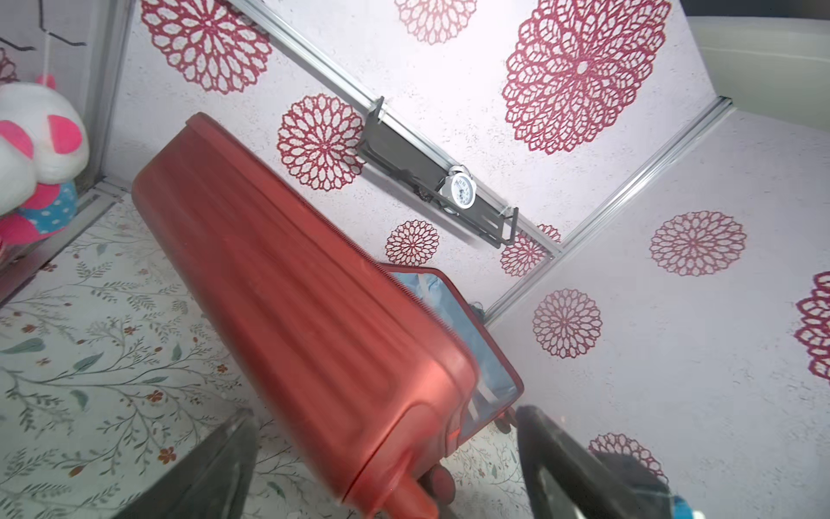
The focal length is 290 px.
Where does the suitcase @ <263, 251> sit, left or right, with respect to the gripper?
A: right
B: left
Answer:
B
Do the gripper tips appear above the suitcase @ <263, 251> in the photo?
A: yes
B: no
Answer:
B
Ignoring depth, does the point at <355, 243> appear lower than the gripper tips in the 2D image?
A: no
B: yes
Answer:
A
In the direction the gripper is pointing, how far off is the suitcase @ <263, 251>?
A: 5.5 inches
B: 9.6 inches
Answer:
A
